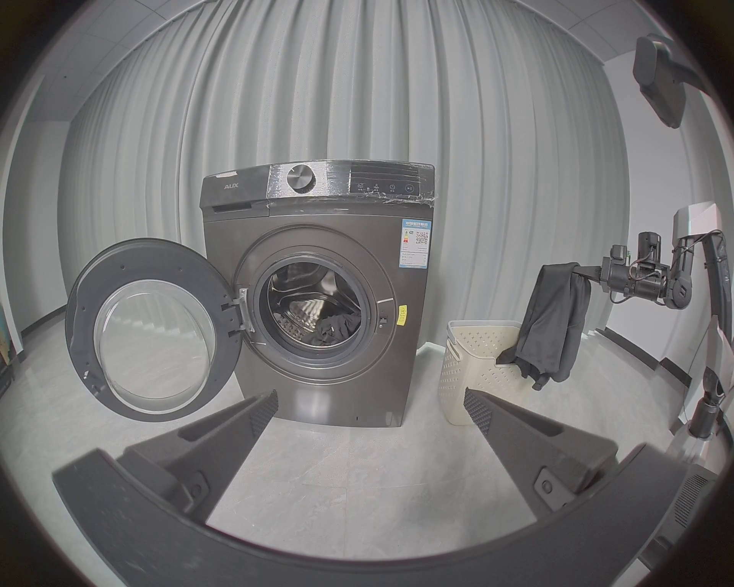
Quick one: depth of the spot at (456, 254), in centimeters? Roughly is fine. 102 cm
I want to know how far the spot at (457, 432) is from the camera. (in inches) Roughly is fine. 25 in
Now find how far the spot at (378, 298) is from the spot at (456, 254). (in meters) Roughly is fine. 0.74 m
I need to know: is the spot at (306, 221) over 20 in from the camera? no
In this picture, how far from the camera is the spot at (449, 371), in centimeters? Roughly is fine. 70 cm
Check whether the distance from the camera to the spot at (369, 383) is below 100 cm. yes
